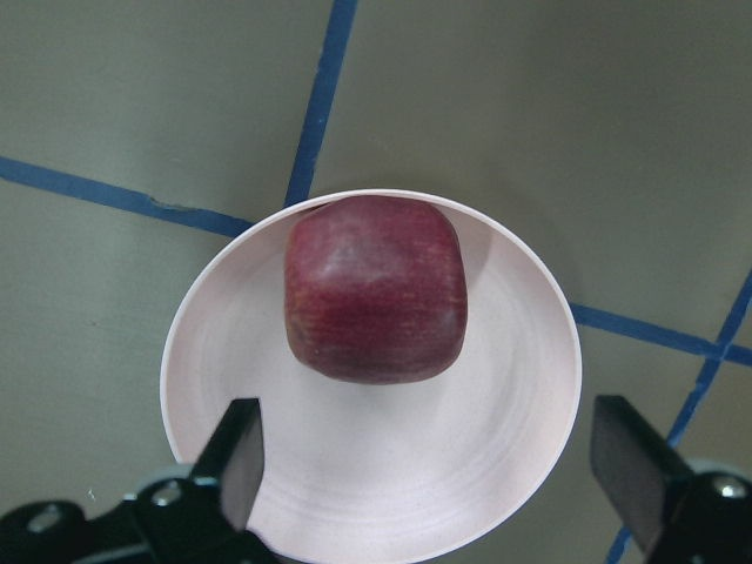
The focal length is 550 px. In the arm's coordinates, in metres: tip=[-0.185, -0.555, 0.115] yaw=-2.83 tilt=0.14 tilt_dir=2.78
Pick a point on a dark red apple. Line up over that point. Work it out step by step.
Dark red apple: at (374, 273)
Where the gripper would land: (408, 357)
Error right in the image ≈ -0.011 m
Error up in the image ≈ 0.031 m
Image right, in the arm's axes = (cos(yaw), sin(yaw)) = (cos(-2.83), sin(-2.83)) = (-0.952, -0.307)
Image up, in the arm's axes = (-sin(yaw), cos(yaw)) = (0.307, -0.952)
Move = error right · image right + error up · image up = -0.011 · (-0.952, -0.307) + 0.031 · (0.307, -0.952) = (0.020, -0.026) m
Goal = tip + move = (-0.185, -0.555) + (0.020, -0.026) = (-0.165, -0.581) m
Length of the move = √(0.020² + (-0.026)²) = 0.033 m
Already lined up (within 0.02 m)? 0.033 ≥ 0.02, so no
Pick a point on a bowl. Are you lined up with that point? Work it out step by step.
Bowl: at (384, 475)
Where the gripper would land: (408, 357)
Error right in the image ≈ -0.003 m
Error up in the image ≈ -0.105 m
Image right, in the arm's axes = (cos(yaw), sin(yaw)) = (cos(-2.83), sin(-2.83)) = (-0.952, -0.307)
Image up, in the arm's axes = (-sin(yaw), cos(yaw)) = (0.307, -0.952)
Move = error right · image right + error up · image up = -0.003 · (-0.952, -0.307) + (-0.105) · (0.307, -0.952) = (-0.029, 0.101) m
Goal = tip + move = (-0.185, -0.555) + (-0.029, 0.101) = (-0.214, -0.454) m
Length of the move = √((-0.029)² + 0.101²) = 0.105 m
Lined up (within 0.02 m)? 0.105 ≥ 0.02, so no
